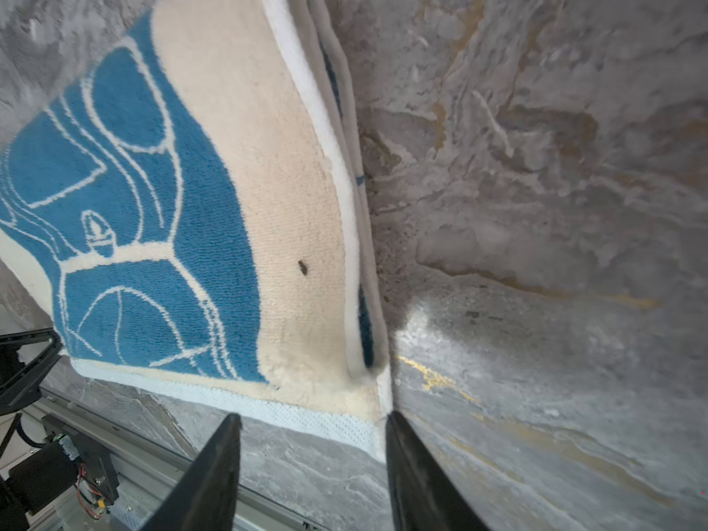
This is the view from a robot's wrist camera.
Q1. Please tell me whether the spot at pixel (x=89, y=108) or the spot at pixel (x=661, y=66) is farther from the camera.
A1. Looks like the spot at pixel (x=89, y=108).

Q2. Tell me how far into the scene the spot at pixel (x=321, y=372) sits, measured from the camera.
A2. It's about 122 mm away.

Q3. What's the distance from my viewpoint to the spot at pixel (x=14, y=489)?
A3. 295 mm from the camera.

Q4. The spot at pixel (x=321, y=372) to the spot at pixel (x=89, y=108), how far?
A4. Somewhere around 149 mm.

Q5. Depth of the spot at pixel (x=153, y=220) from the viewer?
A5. About 131 mm.

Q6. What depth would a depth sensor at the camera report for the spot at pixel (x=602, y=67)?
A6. 89 mm, roughly.

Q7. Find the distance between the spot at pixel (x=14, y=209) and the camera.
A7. About 179 mm from the camera.

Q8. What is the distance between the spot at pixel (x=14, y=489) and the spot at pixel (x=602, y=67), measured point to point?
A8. Around 581 mm.

